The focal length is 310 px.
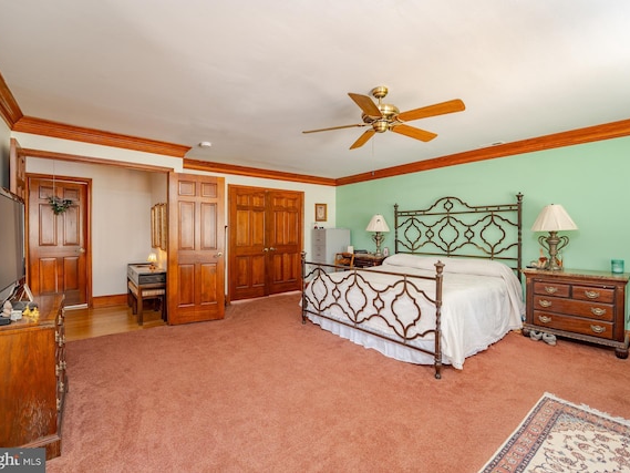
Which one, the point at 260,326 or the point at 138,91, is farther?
the point at 260,326

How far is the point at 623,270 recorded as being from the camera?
3213mm

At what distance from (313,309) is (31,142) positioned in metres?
3.68

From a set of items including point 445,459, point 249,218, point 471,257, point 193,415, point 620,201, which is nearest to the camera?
point 445,459

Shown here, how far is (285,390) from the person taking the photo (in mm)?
2437

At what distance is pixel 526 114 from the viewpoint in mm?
3029

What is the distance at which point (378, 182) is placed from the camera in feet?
19.5

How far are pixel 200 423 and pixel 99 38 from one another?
2.50m

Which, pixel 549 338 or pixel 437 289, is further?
pixel 549 338

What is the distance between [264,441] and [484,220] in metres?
4.03

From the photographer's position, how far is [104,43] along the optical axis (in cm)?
196

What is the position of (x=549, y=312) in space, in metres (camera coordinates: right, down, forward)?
(2.61, 0.85, 3.33)

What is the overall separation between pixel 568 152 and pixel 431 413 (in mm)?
3497

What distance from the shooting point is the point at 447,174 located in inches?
189

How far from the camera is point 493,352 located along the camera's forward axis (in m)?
3.09

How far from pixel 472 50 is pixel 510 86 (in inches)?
29.8

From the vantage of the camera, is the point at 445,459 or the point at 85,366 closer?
the point at 445,459

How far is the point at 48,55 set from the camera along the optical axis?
83.4 inches

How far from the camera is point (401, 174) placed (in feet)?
17.9

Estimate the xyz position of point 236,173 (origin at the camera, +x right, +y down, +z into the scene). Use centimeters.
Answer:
(-142, -114, 562)

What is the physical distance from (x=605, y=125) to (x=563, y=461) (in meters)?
3.45

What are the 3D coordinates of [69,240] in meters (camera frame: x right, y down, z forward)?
(-3.97, 0.07, 5.08)

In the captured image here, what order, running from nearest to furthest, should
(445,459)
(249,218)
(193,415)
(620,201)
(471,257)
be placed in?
(445,459)
(193,415)
(620,201)
(471,257)
(249,218)
